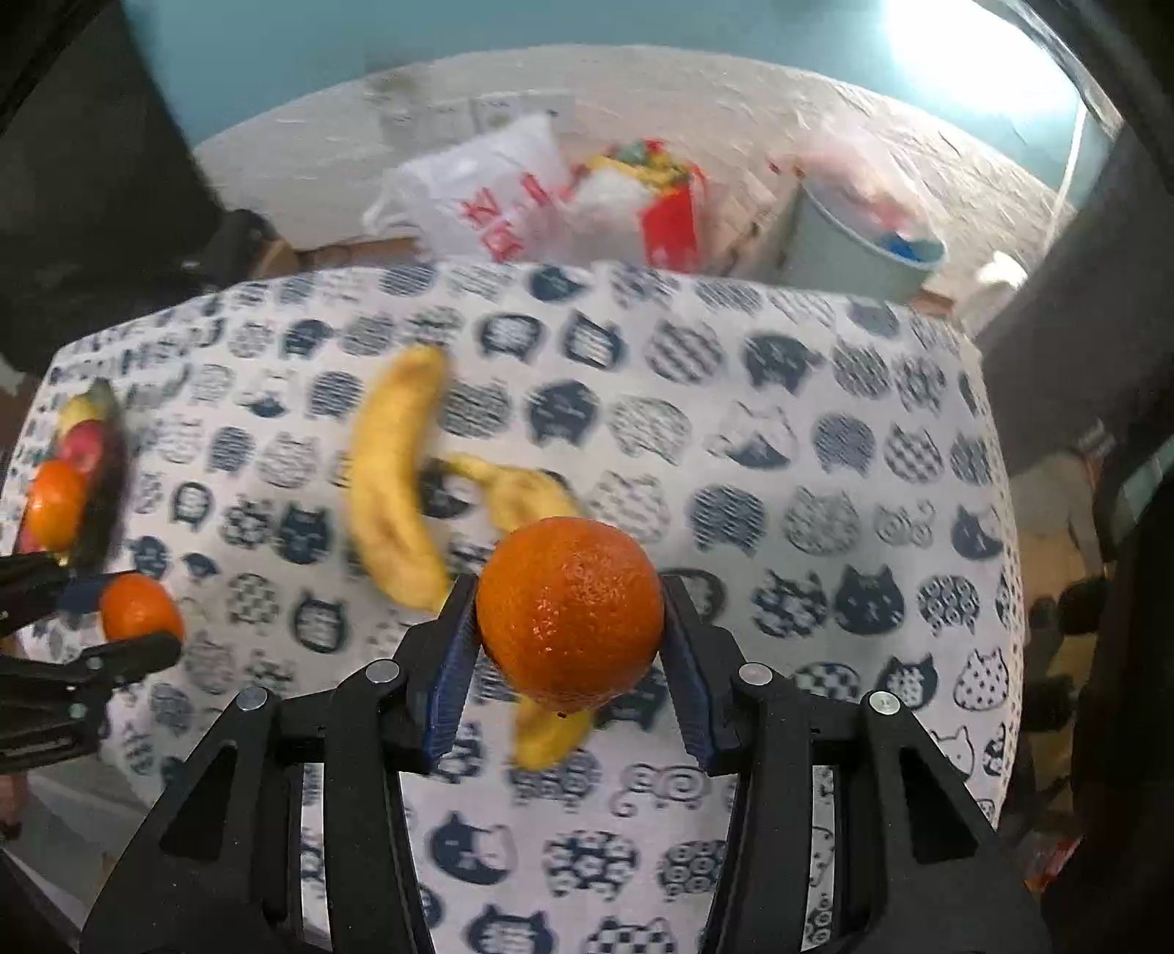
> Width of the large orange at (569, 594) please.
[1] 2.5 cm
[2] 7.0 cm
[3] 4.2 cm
[3] 4.2 cm
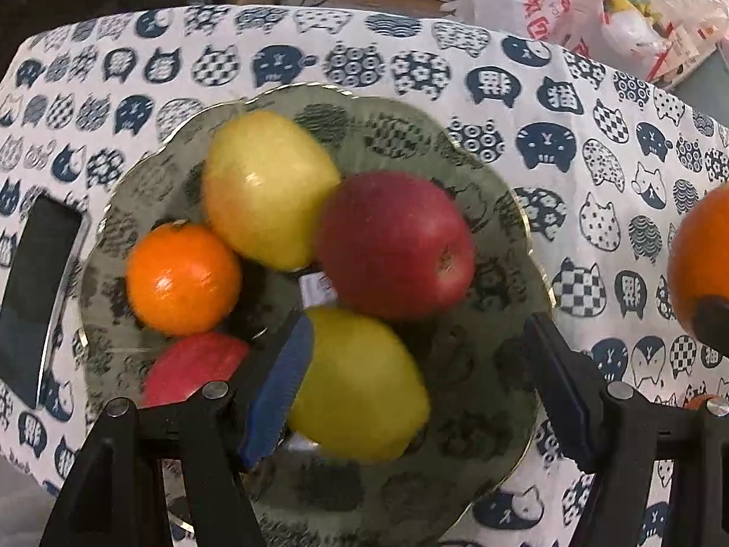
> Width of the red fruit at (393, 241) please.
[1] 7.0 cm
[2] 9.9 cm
[1] 7.0 cm
